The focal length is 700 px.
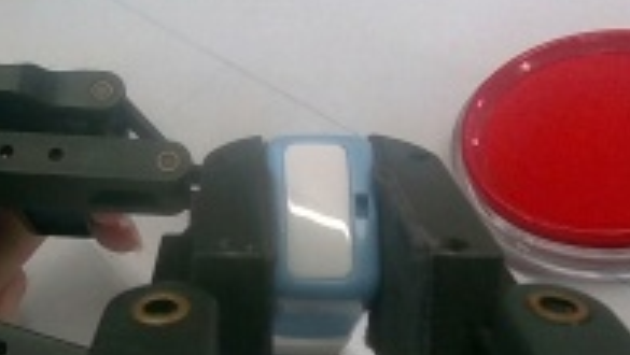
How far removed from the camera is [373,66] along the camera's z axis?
0.264 metres

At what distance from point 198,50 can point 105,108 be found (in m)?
0.165

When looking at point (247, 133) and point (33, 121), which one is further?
point (247, 133)

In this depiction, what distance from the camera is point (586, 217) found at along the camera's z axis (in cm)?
18.2

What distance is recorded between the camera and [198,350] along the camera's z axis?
0.064 m

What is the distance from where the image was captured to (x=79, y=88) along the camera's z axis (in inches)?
5.90

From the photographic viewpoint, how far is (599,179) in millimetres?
188

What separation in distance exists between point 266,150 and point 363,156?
0.013 m

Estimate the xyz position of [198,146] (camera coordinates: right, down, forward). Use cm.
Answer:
(-4.5, -1.2, 26.8)

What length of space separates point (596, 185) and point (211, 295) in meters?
0.142

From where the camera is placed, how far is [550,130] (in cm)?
20.2

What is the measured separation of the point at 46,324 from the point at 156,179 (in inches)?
4.64

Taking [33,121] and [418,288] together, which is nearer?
[418,288]

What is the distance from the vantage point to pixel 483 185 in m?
0.195

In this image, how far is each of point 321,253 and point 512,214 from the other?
0.111 m

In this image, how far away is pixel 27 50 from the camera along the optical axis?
35.7cm

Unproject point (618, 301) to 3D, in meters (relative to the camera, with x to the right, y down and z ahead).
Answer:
(0.074, 0.030, 0.179)

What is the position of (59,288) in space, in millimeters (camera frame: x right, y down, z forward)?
(-90, 39, 243)

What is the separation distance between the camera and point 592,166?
191 millimetres

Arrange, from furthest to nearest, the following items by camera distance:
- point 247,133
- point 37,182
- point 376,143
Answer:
point 247,133 > point 37,182 > point 376,143

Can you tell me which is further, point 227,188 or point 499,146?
point 499,146

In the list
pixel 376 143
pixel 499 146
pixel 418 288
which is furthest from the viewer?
pixel 499 146
